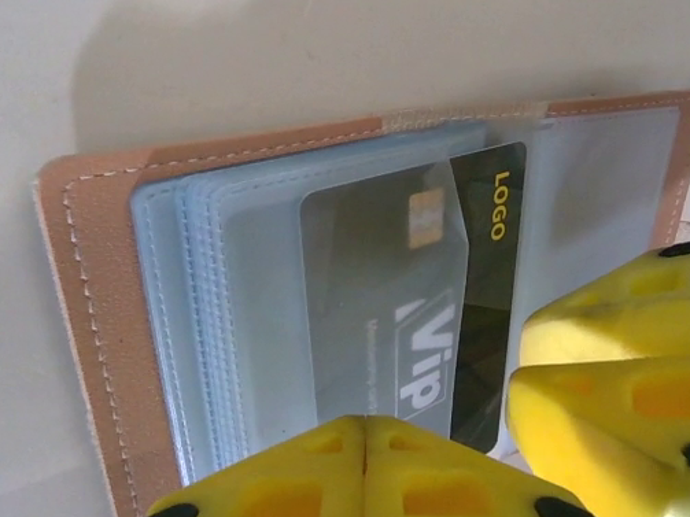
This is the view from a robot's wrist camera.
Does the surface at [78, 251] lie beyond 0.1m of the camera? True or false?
false
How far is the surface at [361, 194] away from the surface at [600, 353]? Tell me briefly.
They're about 0.062m apart.
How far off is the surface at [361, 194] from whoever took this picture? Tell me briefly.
About 0.091m.
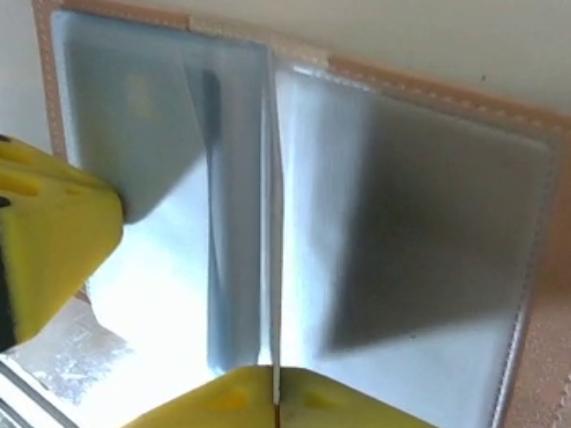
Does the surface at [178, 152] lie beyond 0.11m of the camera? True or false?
true
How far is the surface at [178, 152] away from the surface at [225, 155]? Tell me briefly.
They're about 0.016m apart.
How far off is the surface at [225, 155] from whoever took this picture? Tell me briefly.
About 0.141m.
